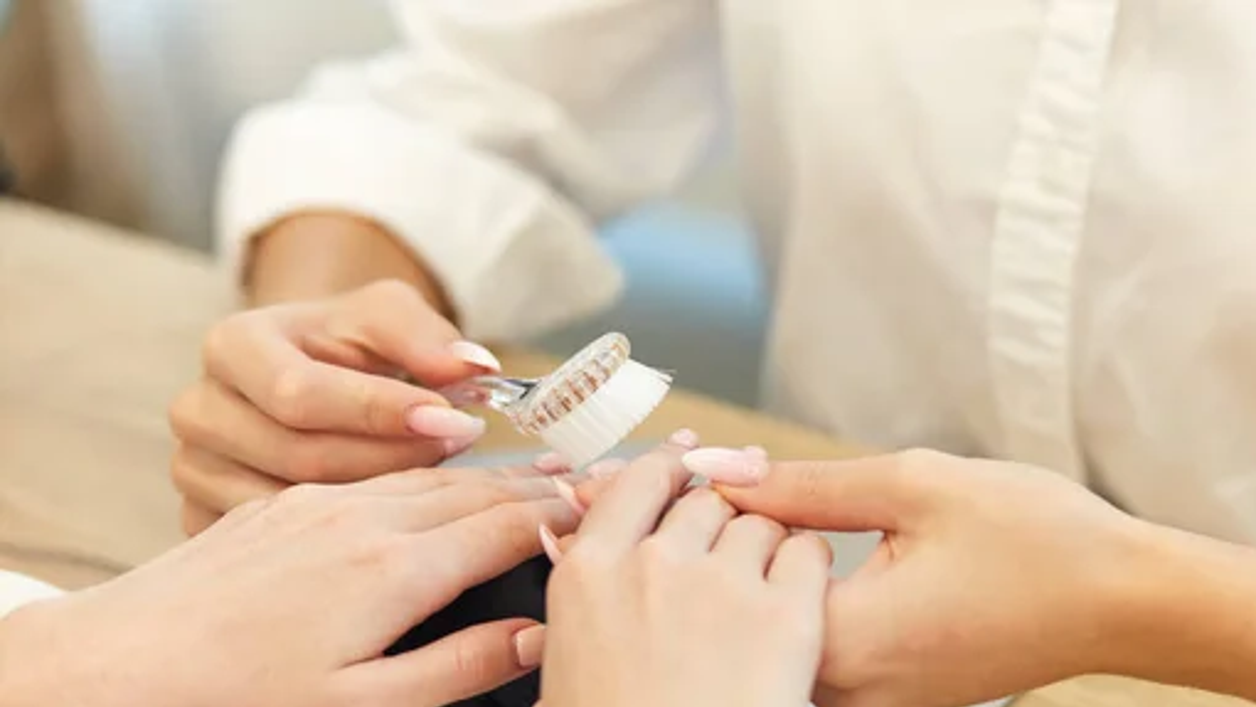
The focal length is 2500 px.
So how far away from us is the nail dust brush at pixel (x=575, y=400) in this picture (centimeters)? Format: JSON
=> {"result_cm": 72.2}
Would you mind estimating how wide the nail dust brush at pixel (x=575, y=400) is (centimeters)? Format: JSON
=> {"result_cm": 3.2}
